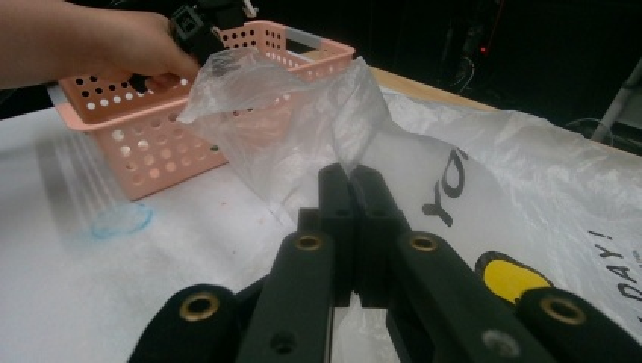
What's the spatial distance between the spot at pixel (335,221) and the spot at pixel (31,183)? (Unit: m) 0.377 m
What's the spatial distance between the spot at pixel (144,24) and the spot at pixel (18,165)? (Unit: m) 0.201 m
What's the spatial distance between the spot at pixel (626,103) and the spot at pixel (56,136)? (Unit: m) 1.712 m
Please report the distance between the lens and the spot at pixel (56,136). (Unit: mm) 394 mm
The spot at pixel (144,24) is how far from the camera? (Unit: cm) 32.7 cm
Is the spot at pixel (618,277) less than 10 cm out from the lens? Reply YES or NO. NO
